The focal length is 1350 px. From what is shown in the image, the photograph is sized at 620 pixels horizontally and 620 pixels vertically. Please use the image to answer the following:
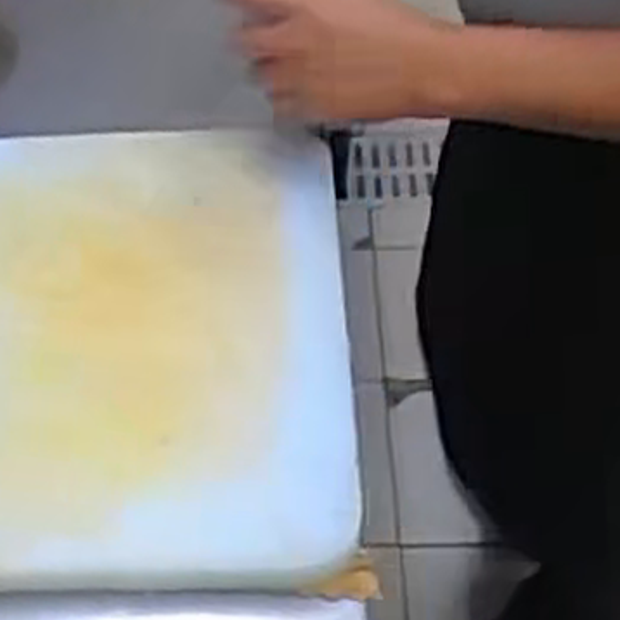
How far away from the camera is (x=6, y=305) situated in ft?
2.820

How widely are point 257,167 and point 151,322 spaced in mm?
169

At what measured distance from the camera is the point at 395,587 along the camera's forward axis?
1.786 m

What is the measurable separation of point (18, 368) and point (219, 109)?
0.550 meters

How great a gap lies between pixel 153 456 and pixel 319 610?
5.18 inches

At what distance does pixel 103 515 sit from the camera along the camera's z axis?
2.465 feet

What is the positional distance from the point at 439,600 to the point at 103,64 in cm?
91.5

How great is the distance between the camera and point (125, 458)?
0.774 metres

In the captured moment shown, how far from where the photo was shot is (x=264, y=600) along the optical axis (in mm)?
743

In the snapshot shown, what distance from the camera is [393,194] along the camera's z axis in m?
2.268

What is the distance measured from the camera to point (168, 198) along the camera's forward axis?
0.940m

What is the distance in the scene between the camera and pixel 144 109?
1.269 meters

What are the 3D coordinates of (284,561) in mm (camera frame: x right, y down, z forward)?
(-14, 141, 751)

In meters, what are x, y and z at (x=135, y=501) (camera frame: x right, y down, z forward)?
(-0.099, 0.109, 0.758)

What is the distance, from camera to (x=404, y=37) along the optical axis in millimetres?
877

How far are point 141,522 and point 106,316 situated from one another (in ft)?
0.528

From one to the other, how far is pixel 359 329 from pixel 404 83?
3.899ft

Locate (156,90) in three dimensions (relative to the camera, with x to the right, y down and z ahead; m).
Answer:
(-0.142, -0.203, 1.254)
